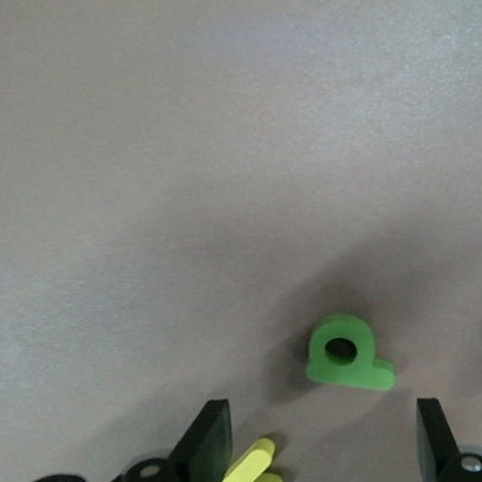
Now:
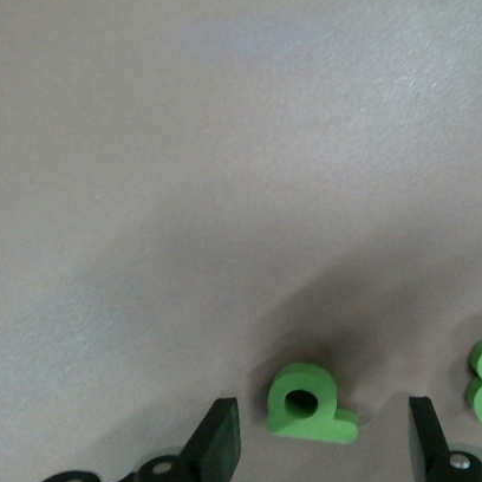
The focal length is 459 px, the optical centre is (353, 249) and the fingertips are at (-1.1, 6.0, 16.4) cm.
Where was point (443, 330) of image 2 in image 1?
[475, 286]
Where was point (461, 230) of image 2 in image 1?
out of view
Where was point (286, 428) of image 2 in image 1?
[326, 375]
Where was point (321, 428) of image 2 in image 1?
[360, 375]
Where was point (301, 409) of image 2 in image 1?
[341, 357]
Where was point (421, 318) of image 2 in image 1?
[452, 278]
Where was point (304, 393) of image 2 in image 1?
[344, 341]
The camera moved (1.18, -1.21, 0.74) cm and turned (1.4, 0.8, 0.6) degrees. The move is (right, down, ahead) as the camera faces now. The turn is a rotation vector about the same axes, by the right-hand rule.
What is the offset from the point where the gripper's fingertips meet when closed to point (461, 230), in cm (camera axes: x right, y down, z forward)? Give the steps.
In image 1: out of view, so can't triangulate
Estimated depth ≈ 15.5 cm
Right of the camera = (x - centre x) × depth / focal length = (461 - 353) × 15.5 / 459 = 3.6 cm
Down from the camera = (y - centre y) × depth / focal length = (230 - 249) × 15.5 / 459 = -0.6 cm
From the fingertips = (right, down, depth) - fingertips = (3.6, -0.6, 15.5) - (-1.1, 6.0, 16.4) = (4.7, -6.6, -0.9) cm
Between the fingers? no
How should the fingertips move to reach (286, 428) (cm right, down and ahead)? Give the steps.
In image 1: (326, 375)
Lens distortion: small
Without the rotation = (326, 375) rotated by (-1.4, -0.8, -0.6) degrees = (321, 388)
Shift in y = 388 - 428 = -40 px
Pixels from centre = 388 - 249 = 139 px
Depth = (focal length × move down - pixels from centre × move ahead) / shift = (459 × (-1.21) - 139 × 0.74) / (-40) = (-555.39 - 102.86) / (-40) = -658.25 / (-40) = 16.5 cm
Right of the camera = (x - centre x) × depth / focal length = (286 - 353) × 16.5 / 459 = -2.4 cm
Down from the camera = (y - centre y) × depth / focal length = (428 - 249) × 16.5 / 459 = 6.4 cm
From the fingertips = (right, down, depth) - fingertips = (-2.4, 6.4, 16.5) - (-1.1, 6.0, 16.4) = (-1.3, 0.4, 0.1) cm
Between the fingers? yes
